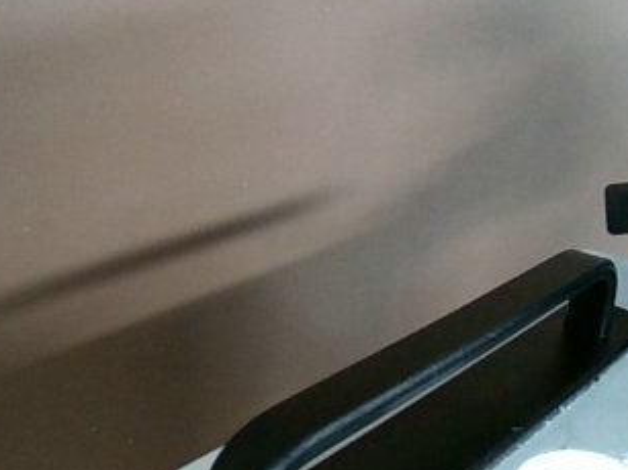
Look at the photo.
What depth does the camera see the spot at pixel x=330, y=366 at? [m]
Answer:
0.433m
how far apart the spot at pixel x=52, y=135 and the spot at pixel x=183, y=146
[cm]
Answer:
5.8cm
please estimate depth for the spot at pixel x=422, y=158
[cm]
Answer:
44.1cm
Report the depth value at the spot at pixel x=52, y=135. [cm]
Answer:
26.1cm
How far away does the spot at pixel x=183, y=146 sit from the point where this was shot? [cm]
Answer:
30.7cm
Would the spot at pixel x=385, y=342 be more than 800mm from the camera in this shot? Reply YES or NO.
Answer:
NO
